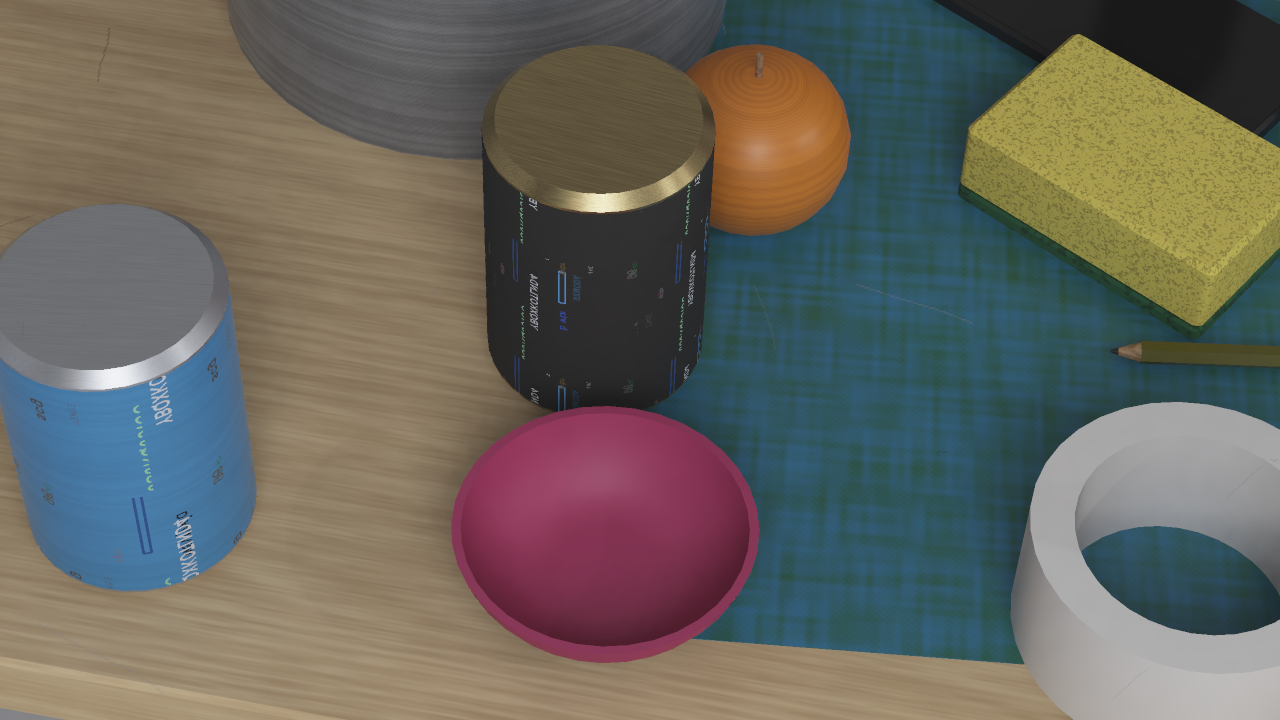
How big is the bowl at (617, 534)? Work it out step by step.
Actual size ~ 9.6 cm
Opposite edges: (452, 534), (758, 534)
Apparent size = 758 - 452 = 306 px
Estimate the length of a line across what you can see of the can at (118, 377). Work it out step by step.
Actual size ~ 12.6 cm
Opposite edges: (95, 205), (148, 590)
Apparent size = sqrt((148 - 95)**2 + (590 - 205)**2) = 389 px
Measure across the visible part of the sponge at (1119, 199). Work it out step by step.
Actual size ~ 7.4 cm
Opposite edges: (1077, 268), (1183, 94)
Apparent size = sqrt((1183 - 1077)**2 + (268 - 94)**2) = 204 px
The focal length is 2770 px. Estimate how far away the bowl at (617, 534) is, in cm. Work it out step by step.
Depth = focal length * actual size / apparent size = 2770 * 9.6 / 306 = 86.9 cm
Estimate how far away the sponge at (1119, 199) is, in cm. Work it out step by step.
Depth = focal length * actual size / apparent size = 2770 * 7.4 / 204 = 100.5 cm
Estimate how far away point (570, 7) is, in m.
0.962
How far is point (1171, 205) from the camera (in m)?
0.956
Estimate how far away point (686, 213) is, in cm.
87.2
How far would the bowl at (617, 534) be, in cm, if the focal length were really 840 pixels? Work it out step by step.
Depth = focal length * actual size / apparent size = 840 * 9.6 / 306 = 26.4 cm
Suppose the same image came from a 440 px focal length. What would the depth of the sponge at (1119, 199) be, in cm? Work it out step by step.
Depth = focal length * actual size / apparent size = 440 * 7.4 / 204 = 16.0 cm
